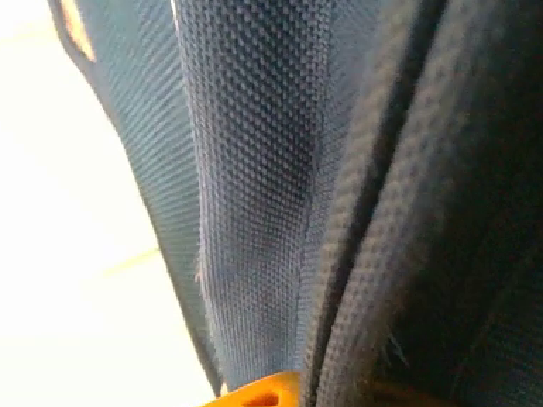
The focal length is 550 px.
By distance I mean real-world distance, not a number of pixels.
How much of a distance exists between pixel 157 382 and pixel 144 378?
18 mm

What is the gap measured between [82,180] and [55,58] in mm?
152

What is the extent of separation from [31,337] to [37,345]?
12mm

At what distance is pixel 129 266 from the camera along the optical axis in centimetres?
72.2

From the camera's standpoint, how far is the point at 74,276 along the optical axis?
0.70m

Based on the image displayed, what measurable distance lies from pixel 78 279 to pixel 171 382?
0.18m

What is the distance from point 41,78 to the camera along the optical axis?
2.260 feet

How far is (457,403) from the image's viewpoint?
7.4 cm

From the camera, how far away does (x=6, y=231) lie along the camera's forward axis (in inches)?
26.48

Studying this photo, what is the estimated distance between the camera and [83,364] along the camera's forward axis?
2.296 ft

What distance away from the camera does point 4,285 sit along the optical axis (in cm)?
67.1

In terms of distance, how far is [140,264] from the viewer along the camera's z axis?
2.385 ft

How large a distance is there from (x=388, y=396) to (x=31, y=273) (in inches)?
26.51

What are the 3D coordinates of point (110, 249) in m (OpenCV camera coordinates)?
(-0.199, 0.058, 0.713)

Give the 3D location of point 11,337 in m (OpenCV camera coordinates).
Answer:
(-0.299, 0.155, 0.672)

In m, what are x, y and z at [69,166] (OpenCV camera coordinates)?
(-0.244, -0.045, 0.699)

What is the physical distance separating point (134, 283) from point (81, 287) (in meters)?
0.06

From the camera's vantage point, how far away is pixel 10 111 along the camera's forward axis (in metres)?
0.68
